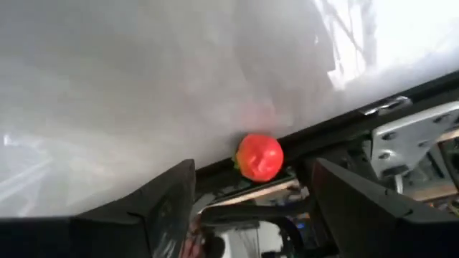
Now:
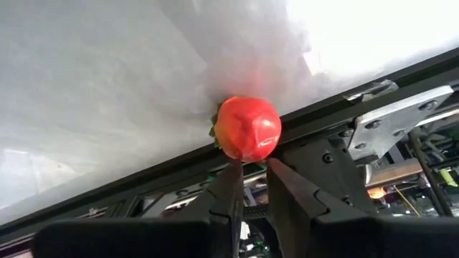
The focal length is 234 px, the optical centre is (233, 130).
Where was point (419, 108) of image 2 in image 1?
[434, 121]
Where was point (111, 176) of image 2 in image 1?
hidden
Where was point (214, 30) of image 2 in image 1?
[245, 67]
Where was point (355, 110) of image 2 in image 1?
[371, 123]
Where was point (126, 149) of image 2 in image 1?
[174, 156]
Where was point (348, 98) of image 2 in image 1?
[365, 113]
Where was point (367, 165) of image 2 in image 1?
[397, 176]
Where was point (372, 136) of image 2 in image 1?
[393, 147]
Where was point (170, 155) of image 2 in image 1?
[208, 162]
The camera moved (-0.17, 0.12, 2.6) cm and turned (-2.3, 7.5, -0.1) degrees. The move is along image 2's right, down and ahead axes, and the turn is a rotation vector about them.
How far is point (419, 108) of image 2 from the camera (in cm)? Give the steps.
In image 1: (434, 121)
Lens distortion: small
With the camera's turn undone = (434, 121) rotated by (2.3, -7.5, 0.1) degrees = (386, 113)
Disparity in x = 386 − 419 = -33 px
Pixels from centre = 386 − 233 = 153 px
Depth = (focal length × move right − pixels from centre × move ahead) ÷ disparity = (234 × (-0.17) − 153 × 2.6) ÷ (-33) = (-39.78 − 397.8) ÷ (-33) = -437.58 ÷ (-33) = 13.3 cm
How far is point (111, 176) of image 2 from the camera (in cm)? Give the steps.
In image 1: hidden, so can't triangulate
Depth ≈ 17.6 cm
